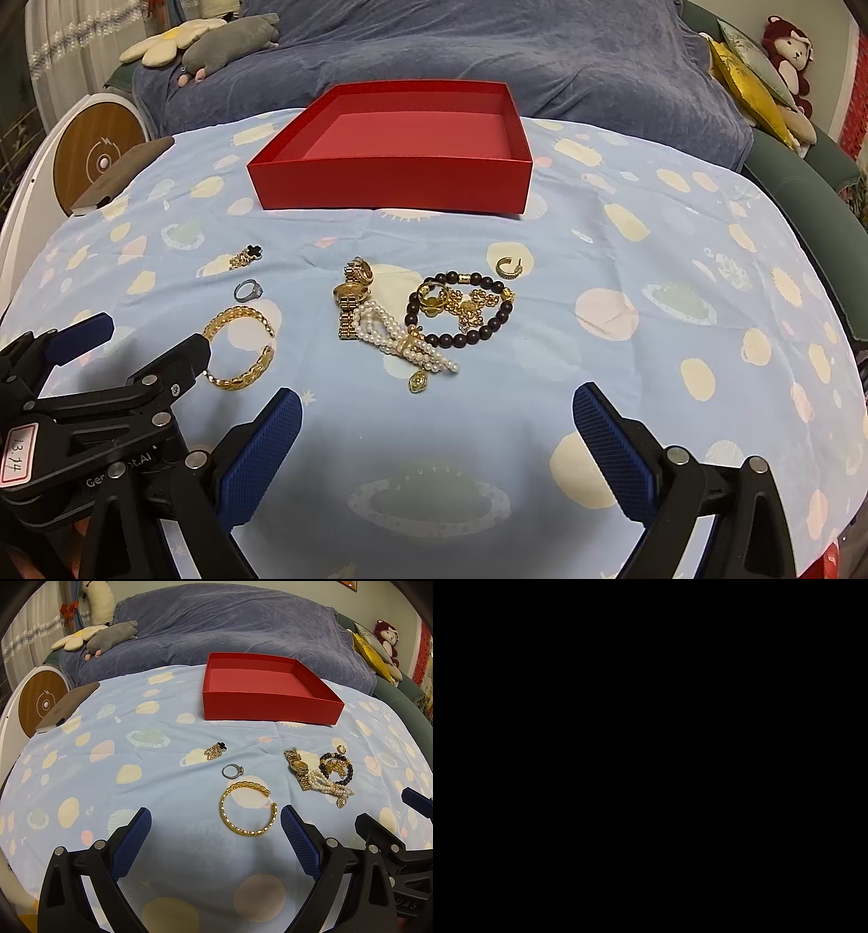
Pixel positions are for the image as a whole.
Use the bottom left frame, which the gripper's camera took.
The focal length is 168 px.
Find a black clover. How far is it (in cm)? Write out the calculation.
Position in the image: (215, 750)
Endpoints: (206, 756), (225, 745)
Size in pixels = √((225 - 206)² + (756 - 745)²) = 22 px
True size ≈ 2.9 cm
Distance from the camera = focal length × true size / size in pixels = 168 × 2.9 / 22 = 22.1 cm
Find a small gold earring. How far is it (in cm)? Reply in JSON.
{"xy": [342, 749], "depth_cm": 22.1}
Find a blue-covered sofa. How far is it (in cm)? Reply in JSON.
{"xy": [230, 624], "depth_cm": 87.2}
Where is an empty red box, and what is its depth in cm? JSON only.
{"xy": [270, 708], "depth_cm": 23.4}
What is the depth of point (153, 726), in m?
0.243
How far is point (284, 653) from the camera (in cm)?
71.0
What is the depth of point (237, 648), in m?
0.712
